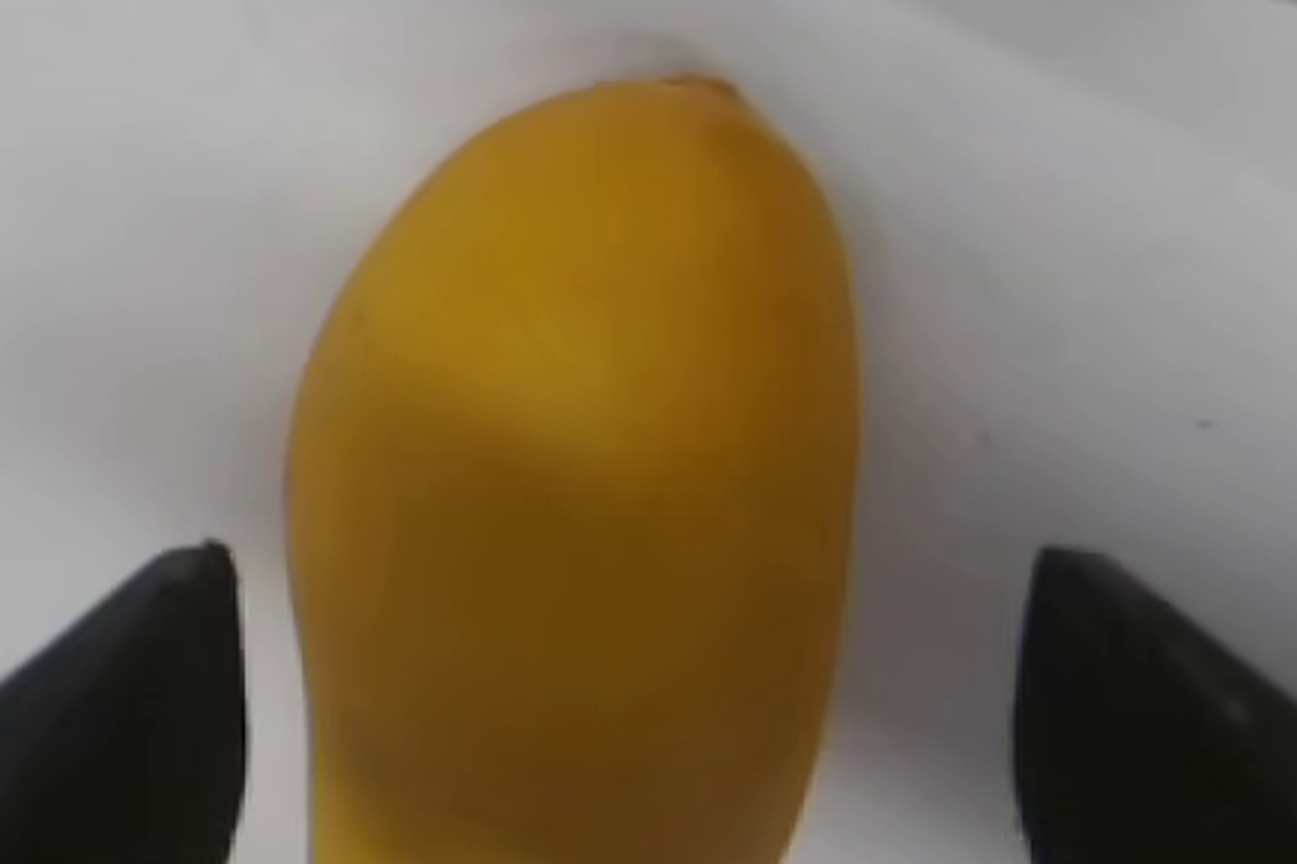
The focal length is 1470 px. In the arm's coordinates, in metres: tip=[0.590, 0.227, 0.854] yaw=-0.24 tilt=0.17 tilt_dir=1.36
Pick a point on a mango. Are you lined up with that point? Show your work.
Mango: pixel (584, 554)
Where the gripper would land: (620, 523)
Offset right in the picture ≈ -0.003 m
Offset up in the picture ≈ -0.004 m
Picture right, in the arm's axes = (cos(yaw), sin(yaw)) = (cos(-0.24), sin(-0.24)) = (0.971, -0.238)
Picture up, in the arm's axes = (-sin(yaw), cos(yaw)) = (0.238, 0.971)
Move = offset right * picture right + offset up * picture up = -0.003 * (0.971, -0.238) + (-0.004) * (0.238, 0.971) = (-0.004, -0.003) m
Goal = tip + move = (0.590, 0.227) + (-0.004, -0.003) = (0.586, 0.224) m
Length of the move = sqrt((-0.004)^2 + (-0.003)^2) = 0.005 m
Lined up (within 0.02 m)? 0.005 < 0.02, so yes
